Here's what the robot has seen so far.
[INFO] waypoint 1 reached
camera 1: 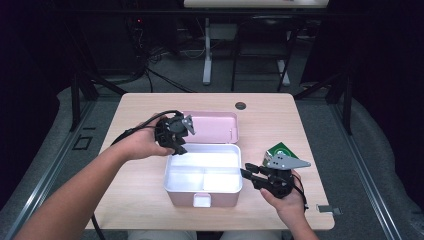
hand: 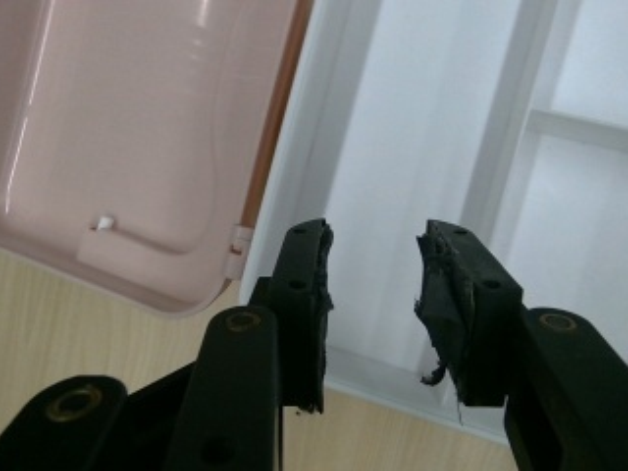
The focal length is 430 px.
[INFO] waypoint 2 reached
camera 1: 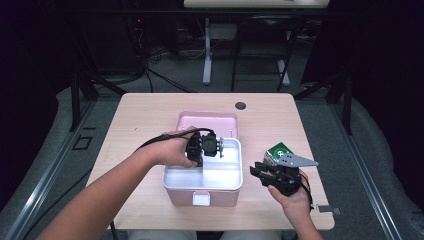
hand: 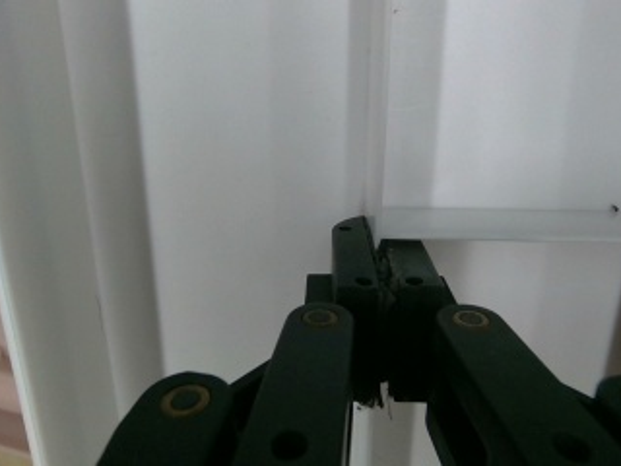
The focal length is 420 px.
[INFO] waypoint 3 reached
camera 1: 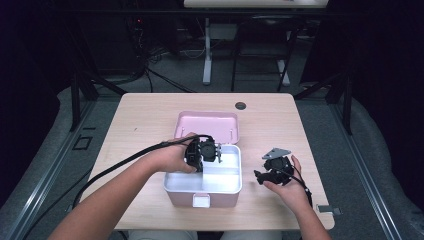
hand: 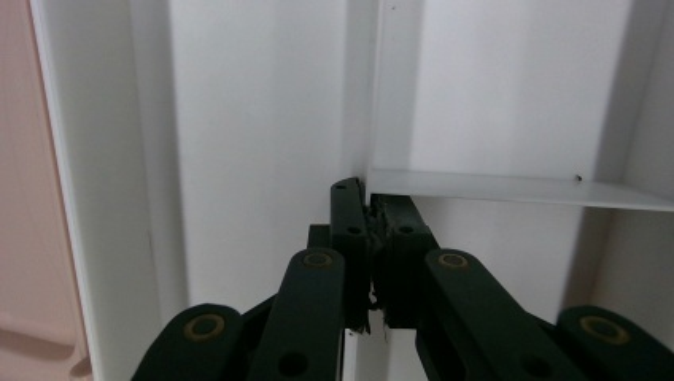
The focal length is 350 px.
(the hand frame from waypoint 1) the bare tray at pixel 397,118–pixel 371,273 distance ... 67 mm
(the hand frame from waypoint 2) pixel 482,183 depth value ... 146 mm
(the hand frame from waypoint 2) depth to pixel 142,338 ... 191 mm
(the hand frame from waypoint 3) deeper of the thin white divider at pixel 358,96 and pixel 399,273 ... The thin white divider at pixel 358,96
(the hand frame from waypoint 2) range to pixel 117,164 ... 172 mm
